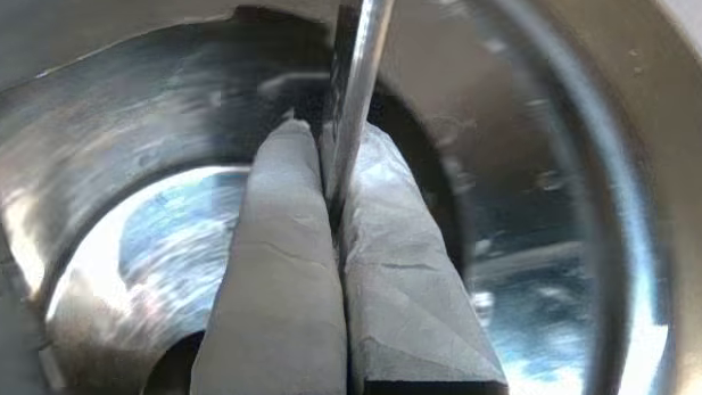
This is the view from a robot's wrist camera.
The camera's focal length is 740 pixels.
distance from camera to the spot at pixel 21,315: 18.0 centimeters.
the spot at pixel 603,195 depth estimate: 21.4 centimeters.
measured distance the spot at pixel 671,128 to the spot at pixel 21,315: 18.8 centimeters.
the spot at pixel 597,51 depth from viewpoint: 22.9 centimeters.
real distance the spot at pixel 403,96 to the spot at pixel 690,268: 9.0 centimeters.
